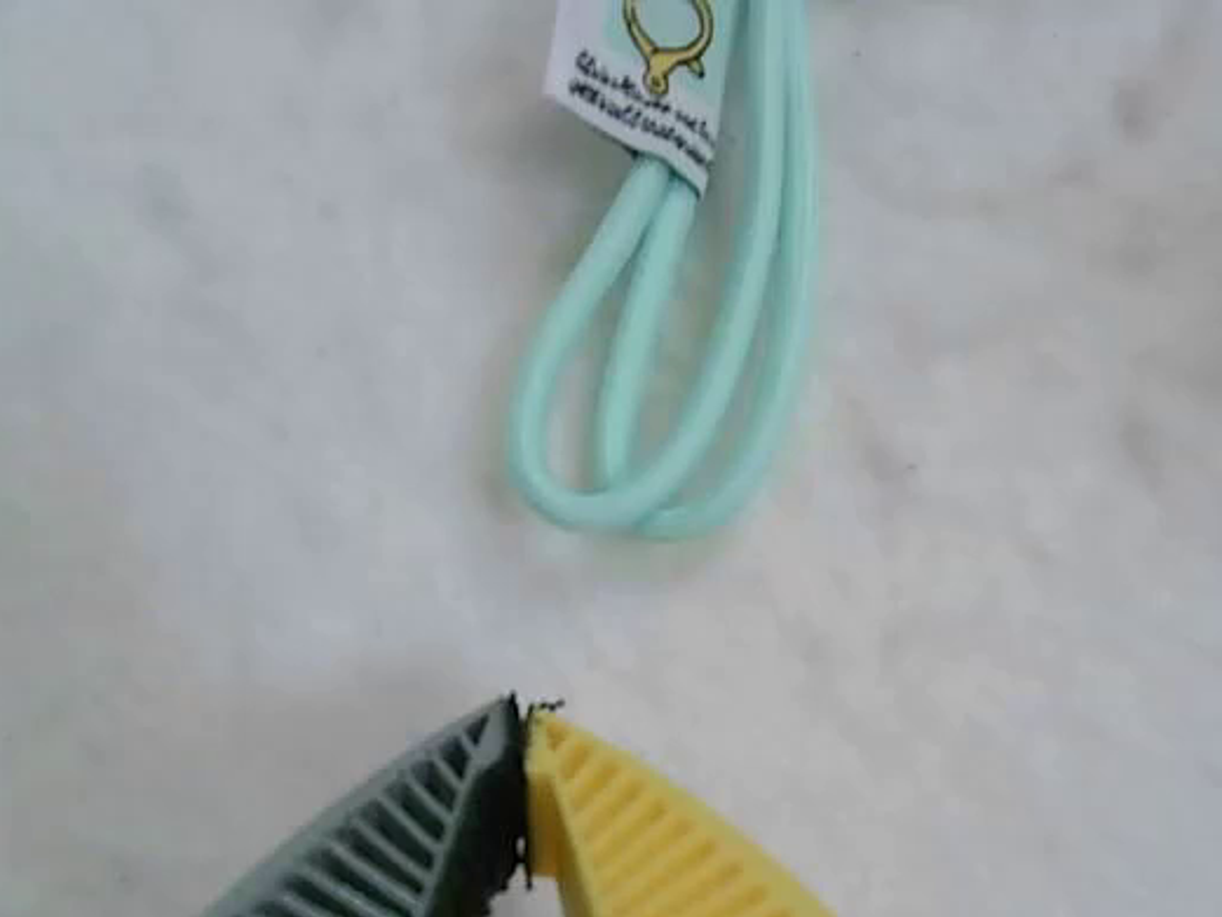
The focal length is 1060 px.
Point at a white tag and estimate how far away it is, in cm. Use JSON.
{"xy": [636, 69], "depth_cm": 14.1}
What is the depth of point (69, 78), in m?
0.173
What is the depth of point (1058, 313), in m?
0.145
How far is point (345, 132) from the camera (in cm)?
16.4
